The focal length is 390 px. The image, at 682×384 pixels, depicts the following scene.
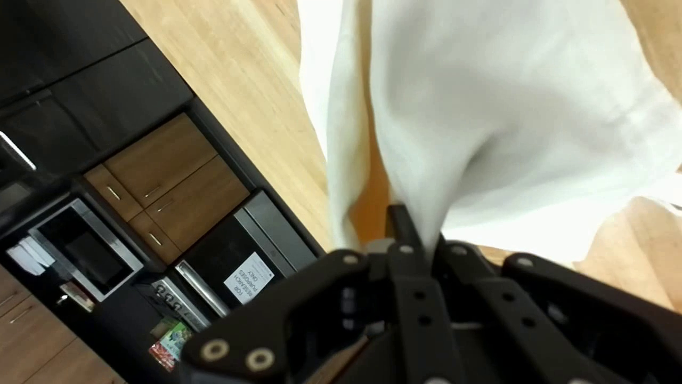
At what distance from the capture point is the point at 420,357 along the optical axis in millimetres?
73

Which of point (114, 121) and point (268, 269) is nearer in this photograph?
point (114, 121)

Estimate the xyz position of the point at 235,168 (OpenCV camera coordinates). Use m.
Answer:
(-0.672, -0.150, 2.469)

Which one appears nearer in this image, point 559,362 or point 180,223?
point 559,362

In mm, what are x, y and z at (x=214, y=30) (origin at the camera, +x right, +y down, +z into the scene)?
(-132, -167, 405)

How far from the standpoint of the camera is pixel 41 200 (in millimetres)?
1647

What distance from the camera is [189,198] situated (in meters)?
2.159

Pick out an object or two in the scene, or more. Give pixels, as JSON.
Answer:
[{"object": "bag", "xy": [506, 107]}]

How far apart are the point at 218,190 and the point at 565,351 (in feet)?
7.772

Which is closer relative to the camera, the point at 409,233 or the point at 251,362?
the point at 251,362

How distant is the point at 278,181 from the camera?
52.2 cm

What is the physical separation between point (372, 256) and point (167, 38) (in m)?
0.446

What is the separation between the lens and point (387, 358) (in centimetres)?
8.3

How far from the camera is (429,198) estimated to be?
14.4 cm

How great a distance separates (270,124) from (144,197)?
1783mm

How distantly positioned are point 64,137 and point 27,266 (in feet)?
1.998

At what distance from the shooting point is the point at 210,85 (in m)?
0.473

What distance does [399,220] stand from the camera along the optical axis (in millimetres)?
152
